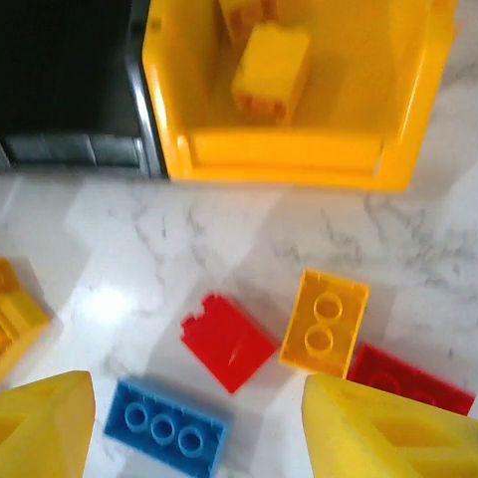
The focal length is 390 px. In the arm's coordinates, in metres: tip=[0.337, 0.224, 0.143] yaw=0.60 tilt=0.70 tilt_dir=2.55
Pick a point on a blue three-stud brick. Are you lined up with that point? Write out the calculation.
Blue three-stud brick: at (164, 423)
Where the gripper would land if it went straight down: (263, 360)
Error right in the picture ≈ -0.056 m
Error up in the picture ≈ -0.034 m
Picture right, in the arm's axes = (cos(yaw), sin(yaw)) = (cos(0.60), sin(0.60)) = (0.825, 0.565)
Picture up, in the arm's axes = (-sin(yaw), cos(yaw)) = (-0.565, 0.825)
Move = error right · picture right + error up · picture up = -0.056 · (0.825, 0.565) + (-0.034) · (-0.565, 0.825) = (-0.027, -0.060) m
Goal = tip + move = (0.337, 0.224) + (-0.027, -0.060) = (0.310, 0.164) m
Distance to move = √((-0.027)² + (-0.060)²) = 0.066 m
Lined up (within 0.02 m)? 0.066 ≥ 0.02, so no
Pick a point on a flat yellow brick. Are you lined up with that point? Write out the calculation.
Flat yellow brick: at (325, 321)
Where the gripper would land if it went straight down: (263, 360)
Error right in the picture ≈ 0.029 m
Error up in the picture ≈ 0.019 m
Picture right, in the arm's axes = (cos(yaw), sin(yaw)) = (cos(0.60), sin(0.60)) = (0.825, 0.565)
Picture up, in the arm's axes = (-sin(yaw), cos(yaw)) = (-0.565, 0.825)
Move = error right · picture right + error up · picture up = 0.029 · (0.825, 0.565) + 0.019 · (-0.565, 0.825) = (0.013, 0.032) m
Goal = tip + move = (0.337, 0.224) + (0.013, 0.032) = (0.350, 0.256) m
Distance to move = √(0.013² + 0.032²) = 0.035 m
Lined up (within 0.02 m)? 0.035 ≥ 0.02, so no
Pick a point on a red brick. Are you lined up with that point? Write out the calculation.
Red brick: at (228, 342)
Where the gripper would land if it went straight down: (263, 360)
Error right in the picture ≈ -0.017 m
Error up in the picture ≈ 0.009 m
Picture right, in the arm's axes = (cos(yaw), sin(yaw)) = (cos(0.60), sin(0.60)) = (0.825, 0.565)
Picture up, in the arm's axes = (-sin(yaw), cos(yaw)) = (-0.565, 0.825)
Move = error right · picture right + error up · picture up = -0.017 · (0.825, 0.565) + 0.009 · (-0.565, 0.825) = (-0.019, -0.002) m
Goal = tip + move = (0.337, 0.224) + (-0.019, -0.002) = (0.318, 0.222) m
Distance to move = √((-0.019)² + (-0.002)²) = 0.019 m
Lined up (within 0.02 m)? 0.019 < 0.02, so yes
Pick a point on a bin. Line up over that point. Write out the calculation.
Bin: at (356, 75)
Where the gripper would land if it went straight down: (263, 360)
Error right in the picture ≈ 0.054 m
Error up in the picture ≈ 0.156 m
Picture right, in the arm's axes = (cos(yaw), sin(yaw)) = (cos(0.60), sin(0.60)) = (0.825, 0.565)
Picture up, in the arm's axes = (-sin(yaw), cos(yaw)) = (-0.565, 0.825)
Move = error right · picture right + error up · picture up = 0.054 · (0.825, 0.565) + 0.156 · (-0.565, 0.825) = (-0.044, 0.159) m
Goal = tip + move = (0.337, 0.224) + (-0.044, 0.159) = (0.293, 0.383) m
Distance to move = √((-0.044)² + 0.159²) = 0.165 m
Lined up before moving (within 0.02 m)? 0.165 ≥ 0.02, so no
